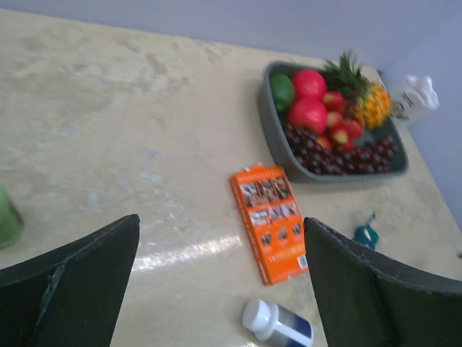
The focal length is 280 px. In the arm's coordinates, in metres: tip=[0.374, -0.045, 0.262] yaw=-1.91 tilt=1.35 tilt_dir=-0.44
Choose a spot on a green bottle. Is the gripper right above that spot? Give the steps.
Green bottle: pixel (11, 223)
Going straight down, the gripper lands at: (144, 280)
Offset right in the picture ≈ -0.140 m
Offset up in the picture ≈ 0.040 m
Picture right, in the arm's axes = (cos(yaw), sin(yaw)) = (cos(-1.91), sin(-1.91)) = (-0.333, -0.943)
Picture up, in the arm's axes = (-sin(yaw), cos(yaw)) = (0.943, -0.333)
Move = offset right × picture right + offset up × picture up = -0.140 × (-0.333, -0.943) + 0.040 × (0.943, -0.333) = (0.084, 0.119) m
New position = tip + move = (0.374, -0.045) + (0.084, 0.119) = (0.458, 0.074) m
Length of the move = √(0.084² + 0.119²) = 0.146 m
Lined up (within 0.02 m)? 0.146 ≥ 0.02, so no
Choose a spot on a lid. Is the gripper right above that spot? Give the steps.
Lid: pixel (257, 312)
Going straight down, the gripper lands at: (144, 280)
Offset right in the picture ≈ 0.138 m
Offset up in the picture ≈ -0.036 m
Picture right, in the arm's axes = (cos(yaw), sin(yaw)) = (cos(-1.91), sin(-1.91)) = (-0.333, -0.943)
Picture up, in the arm's axes = (-sin(yaw), cos(yaw)) = (0.943, -0.333)
Move = offset right × picture right + offset up × picture up = 0.138 × (-0.333, -0.943) + (-0.036) × (0.943, -0.333) = (-0.080, -0.118) m
New position = tip + move = (0.374, -0.045) + (-0.080, -0.118) = (0.294, -0.163) m
Length of the move = √((-0.080)² + (-0.118)²) = 0.143 m
Lined up (within 0.02 m)? 0.143 ≥ 0.02, so no
